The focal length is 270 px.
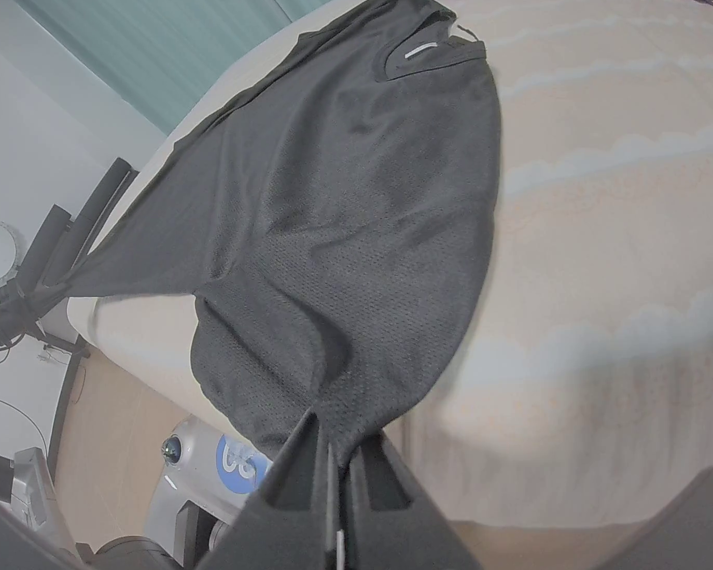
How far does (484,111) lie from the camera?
130 millimetres

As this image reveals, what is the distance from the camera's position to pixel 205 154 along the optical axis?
1.005 feet

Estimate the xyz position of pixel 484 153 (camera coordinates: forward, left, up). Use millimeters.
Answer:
(117, -63, 63)

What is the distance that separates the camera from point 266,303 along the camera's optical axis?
4.91 inches

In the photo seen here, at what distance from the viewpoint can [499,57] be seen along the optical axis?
14.7 centimetres

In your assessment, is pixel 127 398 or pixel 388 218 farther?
pixel 127 398

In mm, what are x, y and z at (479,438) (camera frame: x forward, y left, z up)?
(80, -41, -51)

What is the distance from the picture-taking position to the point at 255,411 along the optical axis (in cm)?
10.2

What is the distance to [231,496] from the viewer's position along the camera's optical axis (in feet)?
0.881

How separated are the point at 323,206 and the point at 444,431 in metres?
0.123

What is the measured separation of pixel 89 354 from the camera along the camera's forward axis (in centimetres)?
146.4

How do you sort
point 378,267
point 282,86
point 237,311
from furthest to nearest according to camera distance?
point 282,86
point 237,311
point 378,267

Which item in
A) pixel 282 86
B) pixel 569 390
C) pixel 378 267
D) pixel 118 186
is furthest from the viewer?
pixel 118 186

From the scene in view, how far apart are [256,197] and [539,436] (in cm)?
20.9

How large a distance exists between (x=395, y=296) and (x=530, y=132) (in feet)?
0.365

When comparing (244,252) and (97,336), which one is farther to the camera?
(97,336)

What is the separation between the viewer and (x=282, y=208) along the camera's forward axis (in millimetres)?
155

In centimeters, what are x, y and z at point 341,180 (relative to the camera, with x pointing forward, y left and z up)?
(14.8, 0.8, 6.0)

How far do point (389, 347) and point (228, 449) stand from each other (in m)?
0.335

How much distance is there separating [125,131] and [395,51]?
2736 mm

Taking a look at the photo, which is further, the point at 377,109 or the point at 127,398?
the point at 127,398

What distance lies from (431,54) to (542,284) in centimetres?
18.5

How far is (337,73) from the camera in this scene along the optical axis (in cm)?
22.1
